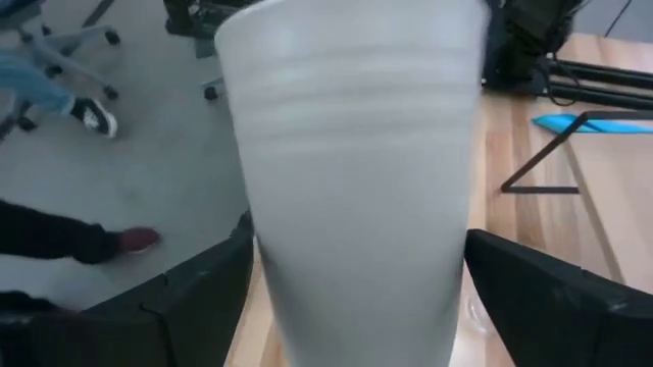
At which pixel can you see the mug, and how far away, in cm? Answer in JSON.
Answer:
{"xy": [356, 184], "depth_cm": 8.3}

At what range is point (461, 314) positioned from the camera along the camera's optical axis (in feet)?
1.373

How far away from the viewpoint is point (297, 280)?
0.317 ft

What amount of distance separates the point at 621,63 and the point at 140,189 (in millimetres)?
1595

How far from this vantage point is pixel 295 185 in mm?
87

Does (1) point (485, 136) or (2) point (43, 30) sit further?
(2) point (43, 30)

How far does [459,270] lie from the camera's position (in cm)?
10.2

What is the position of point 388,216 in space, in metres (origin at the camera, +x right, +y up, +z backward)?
(0.016, -0.008, -0.086)

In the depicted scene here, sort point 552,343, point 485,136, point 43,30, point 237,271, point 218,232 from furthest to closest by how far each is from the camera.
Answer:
point 43,30 → point 218,232 → point 485,136 → point 237,271 → point 552,343

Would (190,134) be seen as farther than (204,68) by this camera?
No

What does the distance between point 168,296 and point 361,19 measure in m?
0.070

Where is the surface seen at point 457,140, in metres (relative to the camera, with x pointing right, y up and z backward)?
(0.035, 0.012, -0.089)

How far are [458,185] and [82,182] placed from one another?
1.727 m

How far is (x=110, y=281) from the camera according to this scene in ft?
4.032

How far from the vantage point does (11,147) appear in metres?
1.494

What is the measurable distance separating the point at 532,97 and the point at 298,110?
63.5 centimetres

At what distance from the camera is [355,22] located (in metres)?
0.073

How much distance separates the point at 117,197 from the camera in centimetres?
139.7
